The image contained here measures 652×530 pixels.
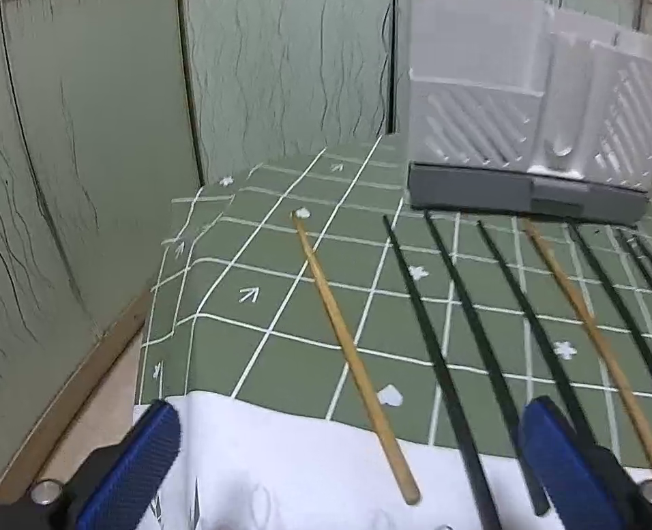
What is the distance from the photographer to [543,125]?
0.288 metres

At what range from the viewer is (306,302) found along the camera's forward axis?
0.820 ft

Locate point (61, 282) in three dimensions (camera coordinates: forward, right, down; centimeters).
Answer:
(61.1, -45.0, 2.2)

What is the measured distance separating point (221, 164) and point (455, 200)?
74.1cm

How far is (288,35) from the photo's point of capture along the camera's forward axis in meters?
0.731

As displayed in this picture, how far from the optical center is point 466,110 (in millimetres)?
289

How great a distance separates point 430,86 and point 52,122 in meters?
0.570

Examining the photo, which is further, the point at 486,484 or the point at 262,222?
the point at 262,222

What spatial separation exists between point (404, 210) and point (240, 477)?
24.4 cm

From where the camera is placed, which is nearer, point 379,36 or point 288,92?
point 379,36

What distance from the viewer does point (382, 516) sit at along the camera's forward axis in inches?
5.63

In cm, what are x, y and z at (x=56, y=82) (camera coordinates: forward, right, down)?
(51.3, -42.4, -29.0)

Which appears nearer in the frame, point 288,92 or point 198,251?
point 198,251

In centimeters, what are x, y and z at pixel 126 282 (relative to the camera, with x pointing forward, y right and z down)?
(78.8, -40.7, 3.0)

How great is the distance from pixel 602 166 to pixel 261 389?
32.0 centimetres

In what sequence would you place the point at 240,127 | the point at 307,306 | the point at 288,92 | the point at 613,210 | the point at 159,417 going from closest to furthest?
the point at 159,417
the point at 307,306
the point at 613,210
the point at 288,92
the point at 240,127

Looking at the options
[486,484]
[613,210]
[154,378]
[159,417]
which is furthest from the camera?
[613,210]

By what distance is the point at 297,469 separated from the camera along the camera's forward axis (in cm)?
16.3

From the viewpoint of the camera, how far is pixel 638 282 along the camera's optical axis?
255mm

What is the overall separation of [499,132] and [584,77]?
87mm

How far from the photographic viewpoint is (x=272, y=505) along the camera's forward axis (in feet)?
0.490

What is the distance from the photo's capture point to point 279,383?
201mm

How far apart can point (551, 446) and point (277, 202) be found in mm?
295
